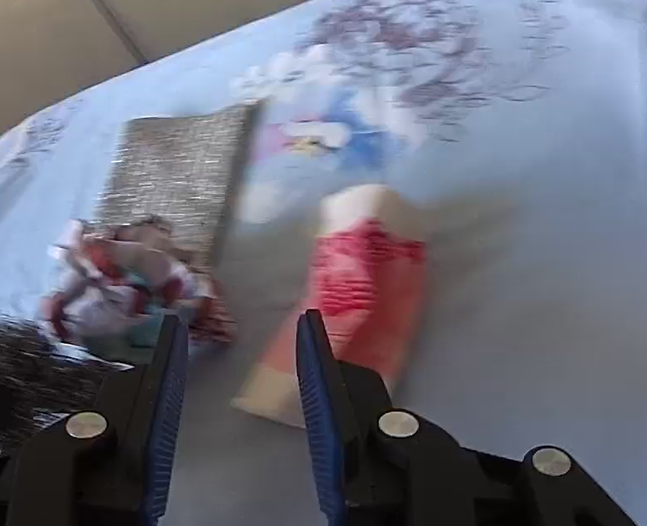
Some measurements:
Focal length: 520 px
Q1. Which one is closer up, the steel wool at pixel (x=13, y=364) or the spot at (x=223, y=191)?
A1. the steel wool at pixel (x=13, y=364)

Q2. What's the distance between the steel wool at pixel (x=13, y=364) and the cup at pixel (x=364, y=297)?
A2. approx. 12.0 centimeters

Q3. which of the spot at (x=623, y=240) and the spot at (x=581, y=113) does the camera see from farther away
A3. the spot at (x=581, y=113)

Q4. i need the depth for the cup at pixel (x=364, y=297)
A4. approx. 15.6 centimeters

Q5. How far away does the spot at (x=214, y=130) sit from the point where this was shot?
A5. approx. 28.2 centimeters

Q6. What distance is the spot at (x=498, y=491) from the camera at?
A6. approx. 7.5 centimeters

Q7. The spot at (x=216, y=319) vs the spot at (x=568, y=446): is the first one nearer the camera? Return a boolean.
A7. false

